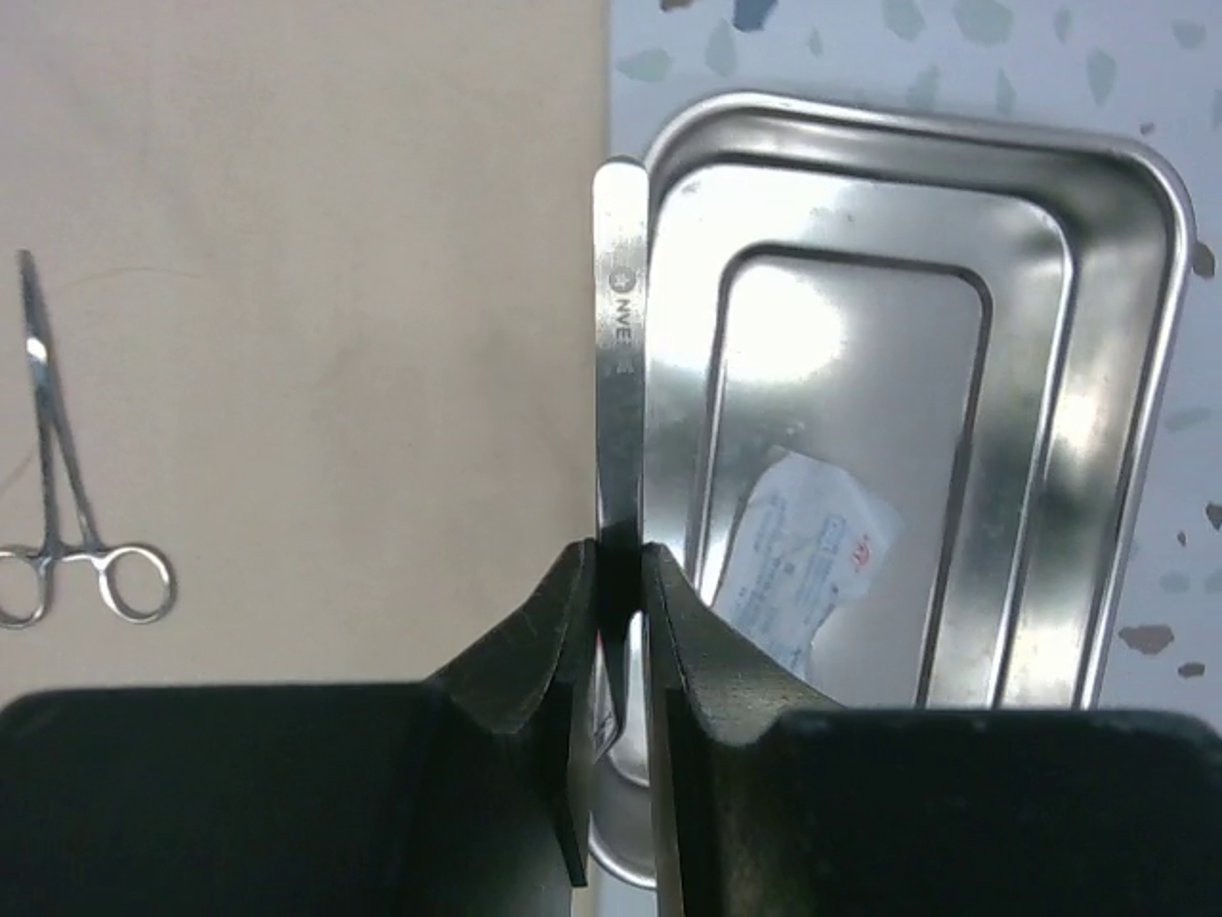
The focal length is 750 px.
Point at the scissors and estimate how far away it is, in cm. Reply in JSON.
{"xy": [100, 554], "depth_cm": 25.5}
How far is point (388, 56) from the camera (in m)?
0.234
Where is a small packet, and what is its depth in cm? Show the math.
Pixel: (812, 539)
Edge pixels: (742, 514), (855, 599)
Apparent size = √((855 − 742)² + (599 − 514)²) = 141 px
Actual size ≈ 4.8 cm
Distance from the camera = focal length × actual size ÷ apparent size = 750 × 4.8 ÷ 141 = 25.5 cm
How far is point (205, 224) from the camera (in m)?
0.240
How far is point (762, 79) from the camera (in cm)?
24.0
